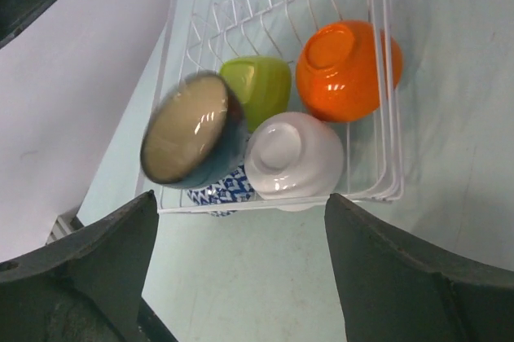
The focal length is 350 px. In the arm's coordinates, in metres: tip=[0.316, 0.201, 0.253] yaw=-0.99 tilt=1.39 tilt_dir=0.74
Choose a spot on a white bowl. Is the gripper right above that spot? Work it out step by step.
White bowl: at (295, 150)
Where the gripper would land: (411, 265)
Error right in the image ≈ -0.068 m
Error up in the image ≈ 0.109 m
Image right, in the arm's axes = (cos(yaw), sin(yaw)) = (cos(-0.99), sin(-0.99)) = (0.549, -0.836)
Image up, in the arm's axes = (-sin(yaw), cos(yaw)) = (0.836, 0.549)
Move = error right · image right + error up · image up = -0.068 · (0.549, -0.836) + 0.109 · (0.836, 0.549) = (0.054, 0.117) m
New position = tip + move = (0.316, 0.201) + (0.054, 0.117) = (0.370, 0.318) m
Distance to move = √(0.054² + 0.117²) = 0.129 m
Lined up (within 0.02 m)? 0.129 ≥ 0.02, so no
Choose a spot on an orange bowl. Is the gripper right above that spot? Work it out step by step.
Orange bowl: at (336, 66)
Where the gripper would land: (411, 265)
Error right in the image ≈ -0.012 m
Error up in the image ≈ 0.180 m
Image right, in the arm's axes = (cos(yaw), sin(yaw)) = (cos(-0.99), sin(-0.99)) = (0.549, -0.836)
Image up, in the arm's axes = (-sin(yaw), cos(yaw)) = (0.836, 0.549)
Move = error right · image right + error up · image up = -0.012 · (0.549, -0.836) + 0.180 · (0.836, 0.549) = (0.144, 0.109) m
New position = tip + move = (0.316, 0.201) + (0.144, 0.109) = (0.460, 0.310) m
Distance to move = √(0.144² + 0.109²) = 0.181 m
Lined up (within 0.02 m)? 0.181 ≥ 0.02, so no
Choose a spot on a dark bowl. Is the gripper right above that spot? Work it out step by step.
Dark bowl: at (194, 139)
Where the gripper would land: (411, 265)
Error right in the image ≈ -0.141 m
Error up in the image ≈ 0.118 m
Image right, in the arm's axes = (cos(yaw), sin(yaw)) = (cos(-0.99), sin(-0.99)) = (0.549, -0.836)
Image up, in the arm's axes = (-sin(yaw), cos(yaw)) = (0.836, 0.549)
Move = error right · image right + error up · image up = -0.141 · (0.549, -0.836) + 0.118 · (0.836, 0.549) = (0.021, 0.183) m
New position = tip + move = (0.316, 0.201) + (0.021, 0.183) = (0.337, 0.384) m
Distance to move = √(0.021² + 0.183²) = 0.184 m
Lined up (within 0.02 m)? 0.184 ≥ 0.02, so no
